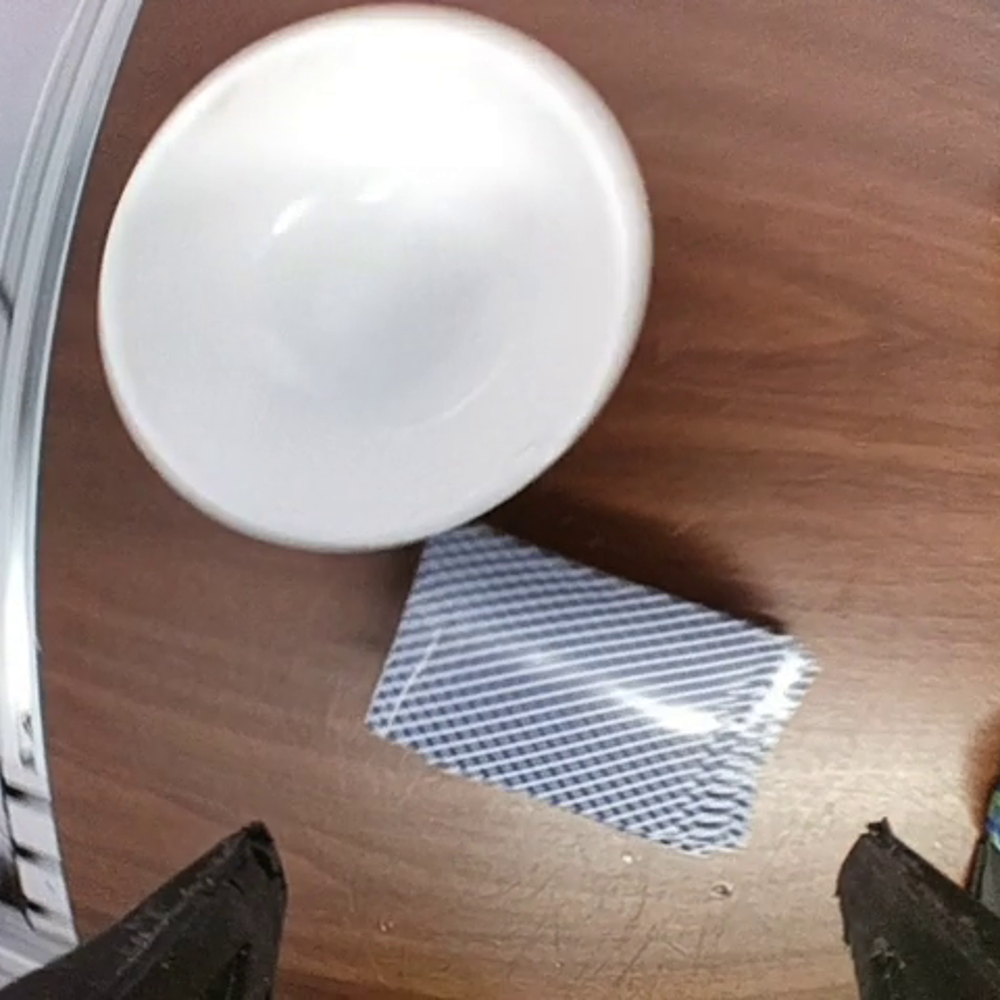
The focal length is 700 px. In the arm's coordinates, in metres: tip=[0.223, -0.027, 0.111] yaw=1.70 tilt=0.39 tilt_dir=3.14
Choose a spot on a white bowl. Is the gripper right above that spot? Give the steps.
White bowl: at (376, 269)
Going straight down, the gripper lands at: (548, 722)
Error right in the image ≈ -0.041 m
Error up in the image ≈ 0.107 m
Image right, in the arm's axes = (cos(yaw), sin(yaw)) = (cos(1.70), sin(1.70)) = (-0.129, 0.992)
Image up, in the arm's axes = (-sin(yaw), cos(yaw)) = (-0.992, -0.129)
Move = error right × image right + error up × image up = -0.041 × (-0.129, 0.992) + 0.107 × (-0.992, -0.129) = (-0.101, -0.054) m
Target = tip + move = (0.223, -0.027) + (-0.101, -0.054) = (0.122, -0.081) m
Distance to move = √((-0.101)² + (-0.054)²) = 0.115 m
Lined up (within 0.02 m)? 0.115 ≥ 0.02, so no
